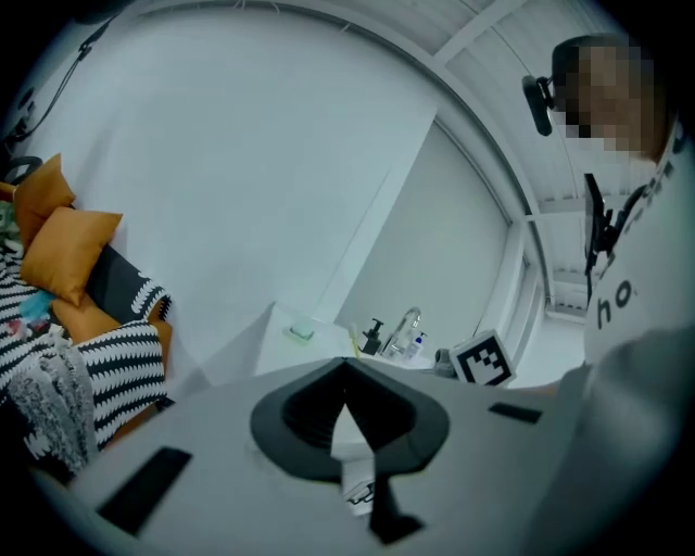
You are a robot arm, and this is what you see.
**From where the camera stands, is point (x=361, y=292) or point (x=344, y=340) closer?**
Point (x=344, y=340).

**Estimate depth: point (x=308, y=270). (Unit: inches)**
23.9 inches.

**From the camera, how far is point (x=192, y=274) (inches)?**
18.3 inches.

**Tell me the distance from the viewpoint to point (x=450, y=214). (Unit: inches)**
41.2 inches.

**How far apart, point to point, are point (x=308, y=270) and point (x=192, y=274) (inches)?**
17.2 inches.

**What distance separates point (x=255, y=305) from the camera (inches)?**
21.8 inches.

